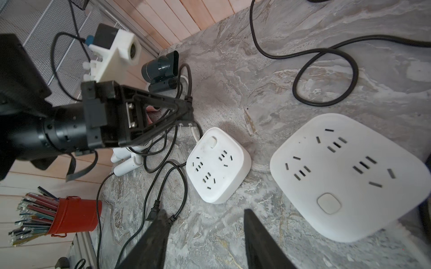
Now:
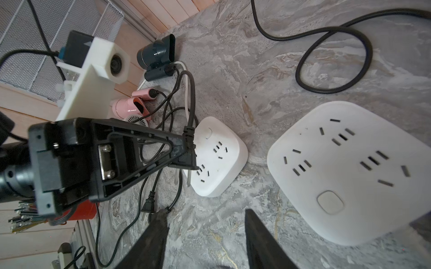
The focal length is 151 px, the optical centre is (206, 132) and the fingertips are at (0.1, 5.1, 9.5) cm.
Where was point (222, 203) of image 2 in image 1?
[228, 209]
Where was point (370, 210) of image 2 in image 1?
[364, 209]
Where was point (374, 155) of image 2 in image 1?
[364, 160]
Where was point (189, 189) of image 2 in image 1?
[195, 197]
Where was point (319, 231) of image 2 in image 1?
[321, 231]
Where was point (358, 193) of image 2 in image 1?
[352, 194]
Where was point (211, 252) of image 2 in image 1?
[218, 258]
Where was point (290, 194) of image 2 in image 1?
[293, 197]
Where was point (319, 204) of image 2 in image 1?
[319, 206]
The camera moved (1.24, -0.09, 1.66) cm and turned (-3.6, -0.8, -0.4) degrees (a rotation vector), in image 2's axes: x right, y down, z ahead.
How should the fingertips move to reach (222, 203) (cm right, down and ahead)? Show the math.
Same point in image 1: (228, 209)
Lens distortion: small
Corrected for the turn = (228, 209) rotated by (3.6, 0.8, 0.4) degrees = (229, 198)
Disparity in x = 229 − 222 = 7 px, too small to triangulate
Estimated depth ≈ 22.2 cm
Right of the camera ≈ 2.4 cm
Down from the camera ≈ 9.7 cm
From the fingertips = (right, down, depth) − fingertips = (2.4, 9.7, 22.2) − (0.1, 5.1, 9.5) = (2.3, 4.6, 12.7) cm
Would the fingertips close on that exact spot? no
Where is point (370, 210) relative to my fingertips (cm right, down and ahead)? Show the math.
Same point in image 1: (364, 209)
Lens distortion: small
Corrected for the turn = (364, 209) rotated by (3.6, 0.8, 0.4) degrees = (363, 199)
Disparity in y = 199 − 210 = -11 px
Pixels from centre = 199 − 132 = 67 px
Depth = (focal length × move down − pixels from centre × move ahead) ÷ disparity = (151 × (-0.09) − 67 × 1.66) ÷ (-11) = (-13.59 − 111.22) ÷ (-11) = -124.81 ÷ (-11) = 11.3 cm
Right of the camera ≈ 12.3 cm
Down from the camera ≈ 5.5 cm
From the fingertips = (right, down, depth) − fingertips = (12.3, 5.5, 11.3) − (0.1, 5.1, 9.5) = (12.2, 0.4, 1.8) cm
Would the fingertips close on that exact spot? no
